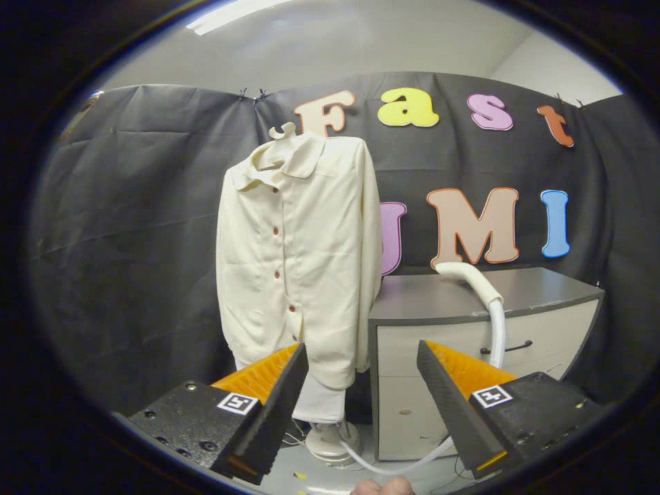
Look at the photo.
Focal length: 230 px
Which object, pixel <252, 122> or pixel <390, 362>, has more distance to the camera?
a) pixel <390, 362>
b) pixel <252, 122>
b) pixel <252, 122>
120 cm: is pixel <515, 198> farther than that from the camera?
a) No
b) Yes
a) No
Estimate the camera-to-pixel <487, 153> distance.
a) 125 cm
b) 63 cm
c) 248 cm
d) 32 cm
b) 63 cm
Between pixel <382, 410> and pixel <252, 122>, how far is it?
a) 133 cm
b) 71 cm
a) 133 cm
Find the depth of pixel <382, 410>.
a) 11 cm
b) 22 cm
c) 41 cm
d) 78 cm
c) 41 cm
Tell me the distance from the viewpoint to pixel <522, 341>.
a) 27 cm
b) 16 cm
a) 27 cm
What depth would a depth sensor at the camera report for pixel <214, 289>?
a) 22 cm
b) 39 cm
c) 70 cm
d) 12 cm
c) 70 cm
